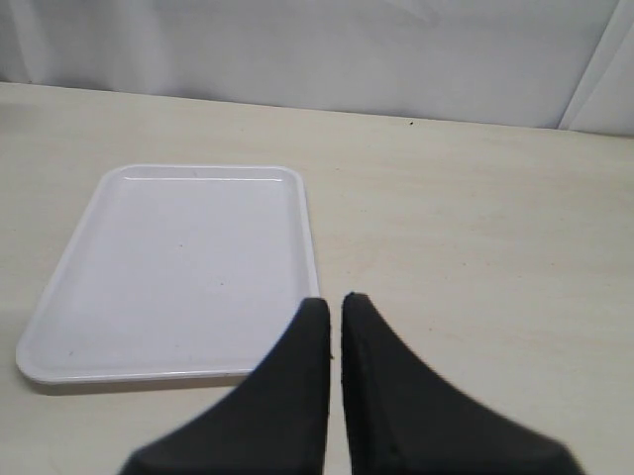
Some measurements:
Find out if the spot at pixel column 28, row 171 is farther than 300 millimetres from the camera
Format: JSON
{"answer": true}
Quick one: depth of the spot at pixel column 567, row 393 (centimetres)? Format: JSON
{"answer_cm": 33.5}
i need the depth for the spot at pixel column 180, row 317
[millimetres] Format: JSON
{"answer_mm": 363}
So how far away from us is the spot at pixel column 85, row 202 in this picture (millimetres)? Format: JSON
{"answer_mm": 474}
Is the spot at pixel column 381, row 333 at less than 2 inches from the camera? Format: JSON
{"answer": false}
